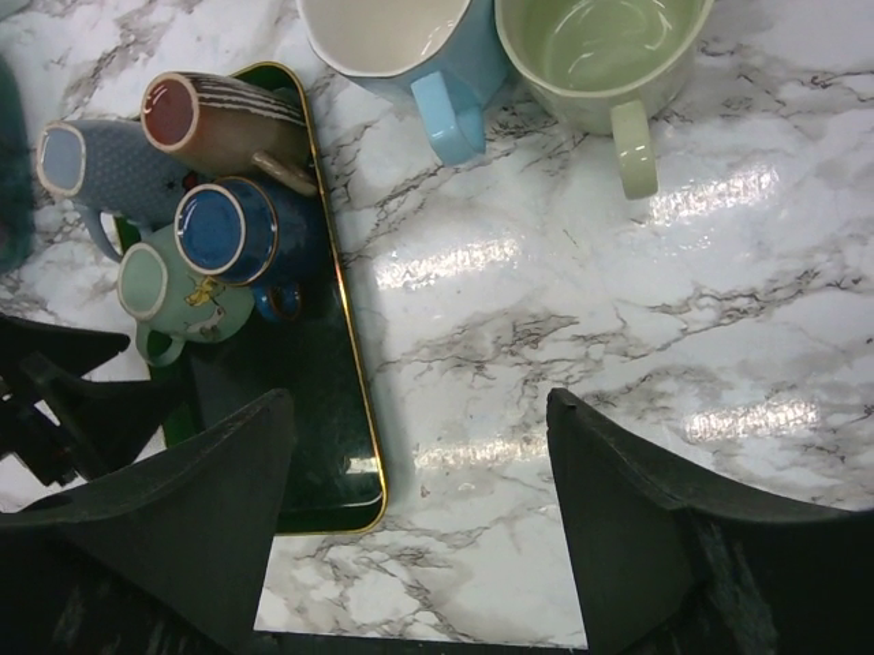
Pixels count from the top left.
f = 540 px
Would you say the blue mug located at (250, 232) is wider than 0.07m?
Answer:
Yes
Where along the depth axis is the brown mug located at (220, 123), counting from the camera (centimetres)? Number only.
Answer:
29.2
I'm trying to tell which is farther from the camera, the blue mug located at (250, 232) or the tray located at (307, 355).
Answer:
tray
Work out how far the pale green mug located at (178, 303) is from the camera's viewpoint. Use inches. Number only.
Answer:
13.6
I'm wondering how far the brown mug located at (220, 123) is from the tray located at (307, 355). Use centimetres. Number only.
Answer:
16.1
